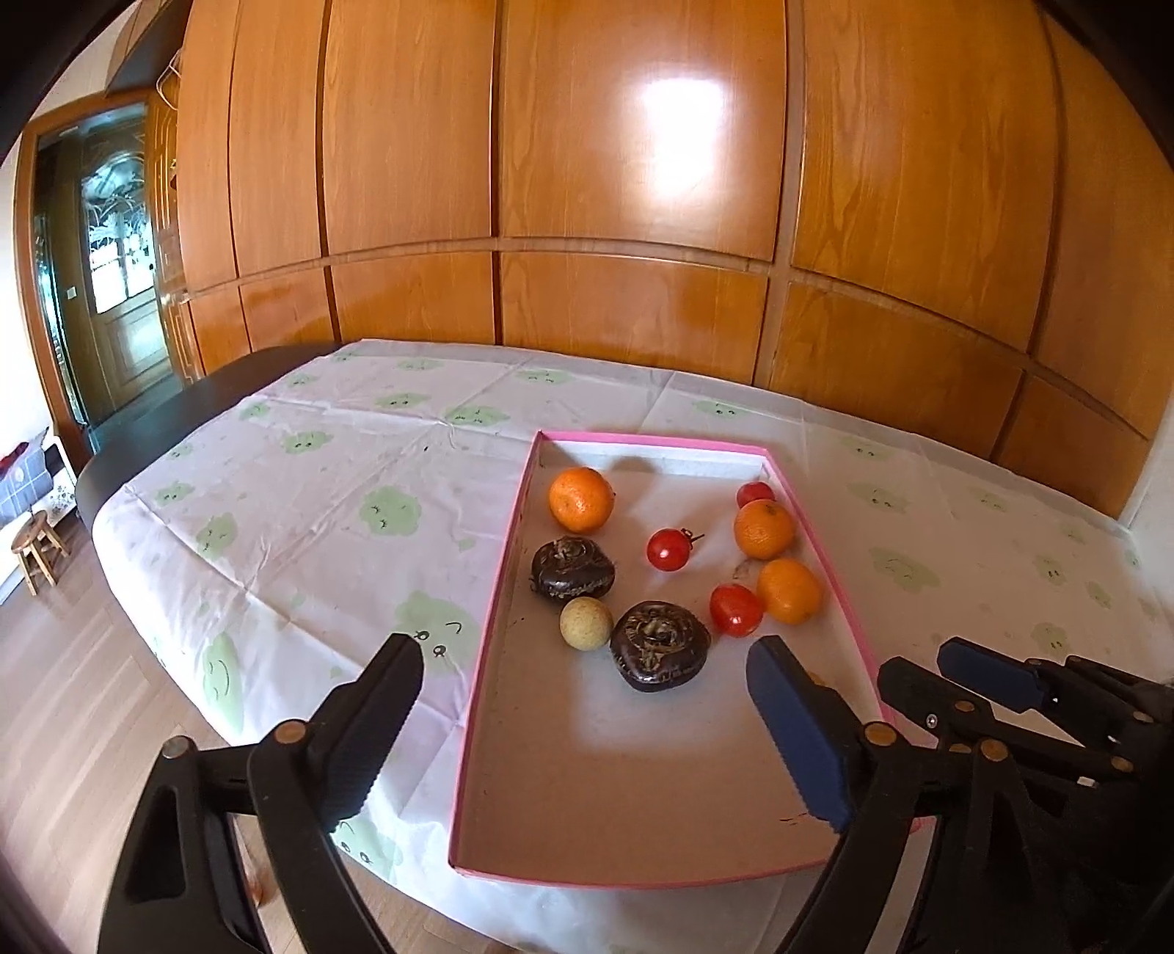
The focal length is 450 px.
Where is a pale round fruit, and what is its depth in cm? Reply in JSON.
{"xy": [585, 624], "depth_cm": 21.1}
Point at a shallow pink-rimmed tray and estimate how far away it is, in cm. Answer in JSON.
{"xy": [588, 780], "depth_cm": 16.8}
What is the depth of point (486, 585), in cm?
26.0
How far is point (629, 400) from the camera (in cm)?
47.1
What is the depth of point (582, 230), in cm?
50.3
